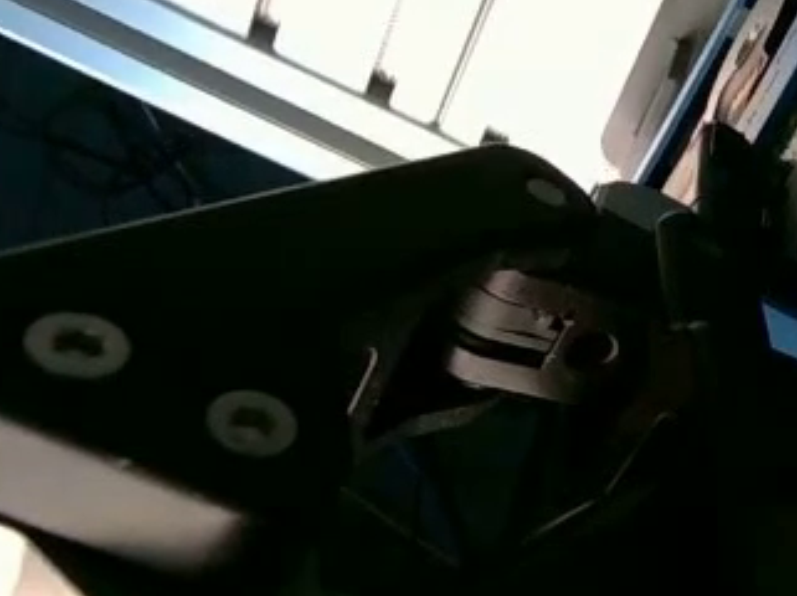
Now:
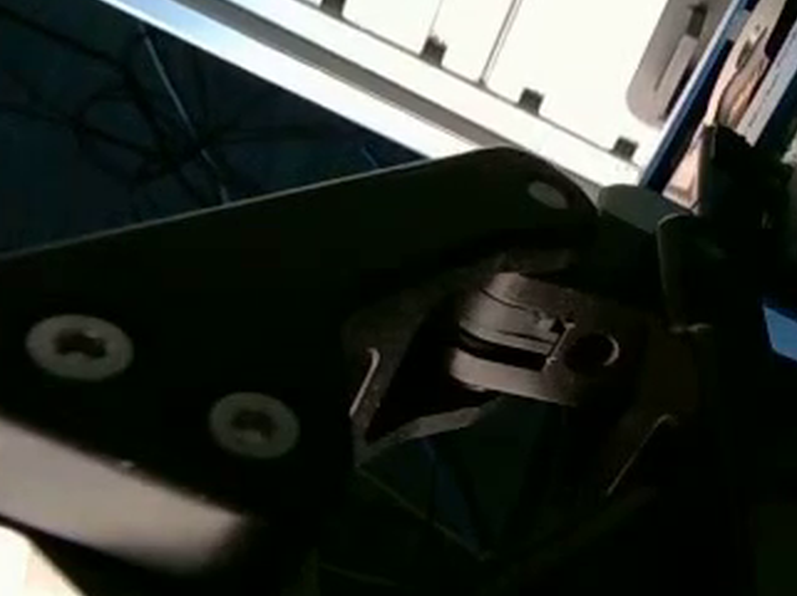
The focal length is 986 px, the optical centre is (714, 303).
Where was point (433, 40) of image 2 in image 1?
[379, 76]
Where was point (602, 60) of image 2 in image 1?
[573, 100]
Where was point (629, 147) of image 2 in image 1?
hidden
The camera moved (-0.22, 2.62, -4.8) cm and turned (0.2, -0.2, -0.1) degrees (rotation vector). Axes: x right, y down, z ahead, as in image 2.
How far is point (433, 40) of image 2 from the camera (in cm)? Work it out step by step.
Same point in image 1: (379, 76)
Lens distortion: small
Corrected for the turn = (379, 76) rotated by (-0.2, 0.2, 0.1) degrees = (383, 79)
Parallax in x = 383 - 433 = -50 px
Pixels from centre = 383 - 714 = -331 px
Depth = (focal length · move right - pixels from centre · move ahead) / parallax = (986 · (-0.22) - (-331) · (-4.8)) / (-50) = (-216.92 - 1588.8) / (-50) = -1805.72 / (-50) = 36.1 cm
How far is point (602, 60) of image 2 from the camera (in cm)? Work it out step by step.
Same point in image 1: (573, 100)
Lens distortion: small
Corrected for the turn = (573, 100) rotated by (-0.2, 0.2, 0.1) degrees = (577, 103)
Parallax in y = 103 - 60 = 43 px
Pixels from centre = 103 - 303 = -200 px
Depth = (focal length · move down - pixels from centre · move ahead) / parallax = (986 · 2.62 - (-200) · (-4.8)) / 43 = (2583.32 - 960) / 43 = 1623.32 / 43 = 37.8 cm
